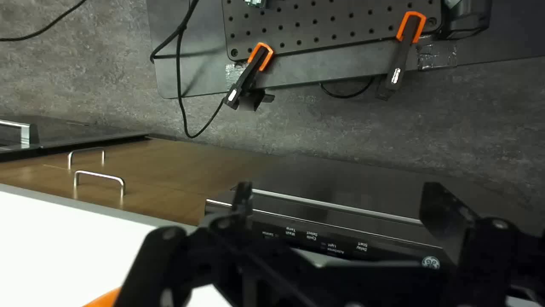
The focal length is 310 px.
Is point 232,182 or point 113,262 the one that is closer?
point 113,262

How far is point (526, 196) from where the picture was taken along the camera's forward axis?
1.111m

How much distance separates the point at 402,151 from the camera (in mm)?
1208

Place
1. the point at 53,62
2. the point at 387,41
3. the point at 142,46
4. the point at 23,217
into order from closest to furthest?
the point at 387,41, the point at 23,217, the point at 142,46, the point at 53,62

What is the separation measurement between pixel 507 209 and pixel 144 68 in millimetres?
1470

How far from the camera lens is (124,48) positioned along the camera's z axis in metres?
1.497

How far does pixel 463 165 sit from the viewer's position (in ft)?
3.789

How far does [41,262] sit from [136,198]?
0.160m

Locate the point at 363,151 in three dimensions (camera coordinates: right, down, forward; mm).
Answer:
(359, -9, 1248)

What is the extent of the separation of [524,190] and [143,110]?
1.607 meters

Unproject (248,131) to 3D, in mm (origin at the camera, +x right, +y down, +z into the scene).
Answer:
(-110, -96, 1376)

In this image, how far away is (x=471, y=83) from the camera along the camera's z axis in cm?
111.4

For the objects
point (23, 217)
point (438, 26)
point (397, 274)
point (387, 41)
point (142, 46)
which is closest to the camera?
point (397, 274)

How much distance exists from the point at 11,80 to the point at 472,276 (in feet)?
7.400

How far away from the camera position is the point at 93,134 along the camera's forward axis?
1.202 metres

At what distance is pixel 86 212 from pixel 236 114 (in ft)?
3.214

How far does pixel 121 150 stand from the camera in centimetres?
101.4

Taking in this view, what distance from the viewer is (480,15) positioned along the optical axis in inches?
14.42

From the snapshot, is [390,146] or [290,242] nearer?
[290,242]

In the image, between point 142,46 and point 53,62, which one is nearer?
point 142,46

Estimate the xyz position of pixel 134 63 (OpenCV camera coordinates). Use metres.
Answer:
(-0.666, -0.432, 1.492)

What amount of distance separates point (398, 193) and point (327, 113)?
0.647 m

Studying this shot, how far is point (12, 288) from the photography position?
495 millimetres
